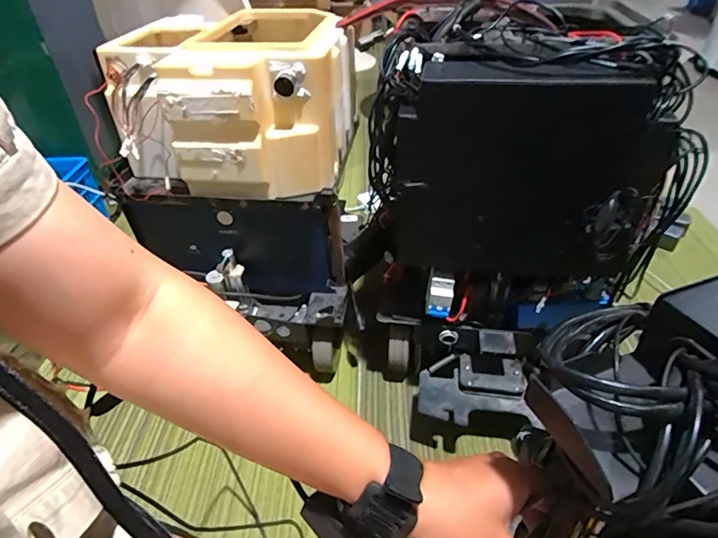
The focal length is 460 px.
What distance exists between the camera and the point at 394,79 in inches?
23.80

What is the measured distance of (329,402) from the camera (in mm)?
292

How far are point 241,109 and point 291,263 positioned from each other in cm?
30.3

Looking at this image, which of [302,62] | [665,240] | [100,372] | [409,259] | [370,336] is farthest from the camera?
[665,240]

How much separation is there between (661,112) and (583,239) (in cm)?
18.5

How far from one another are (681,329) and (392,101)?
506 millimetres

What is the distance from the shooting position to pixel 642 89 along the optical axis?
0.519m

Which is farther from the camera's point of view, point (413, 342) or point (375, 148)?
point (413, 342)

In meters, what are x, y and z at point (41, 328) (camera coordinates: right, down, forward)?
(-0.157, 0.030, 0.230)

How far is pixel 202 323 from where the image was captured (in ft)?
0.888

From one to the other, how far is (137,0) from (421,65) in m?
0.821

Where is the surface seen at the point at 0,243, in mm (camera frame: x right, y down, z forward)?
(-154, -11, 199)

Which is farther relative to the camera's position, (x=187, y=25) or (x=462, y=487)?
(x=187, y=25)

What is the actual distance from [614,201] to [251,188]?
0.513 metres

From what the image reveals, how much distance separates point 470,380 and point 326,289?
0.997 ft

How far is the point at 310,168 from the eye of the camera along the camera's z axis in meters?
0.753

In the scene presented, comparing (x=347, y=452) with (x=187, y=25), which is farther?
(x=187, y=25)

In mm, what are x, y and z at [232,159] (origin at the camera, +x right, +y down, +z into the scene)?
(-189, -163, 694)

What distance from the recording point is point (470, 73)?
1.810 feet

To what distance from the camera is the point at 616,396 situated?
0.693 feet

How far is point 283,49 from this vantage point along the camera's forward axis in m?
0.669

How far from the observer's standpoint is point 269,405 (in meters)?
0.269

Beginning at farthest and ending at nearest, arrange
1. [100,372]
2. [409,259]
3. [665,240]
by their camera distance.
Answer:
[665,240] > [409,259] > [100,372]
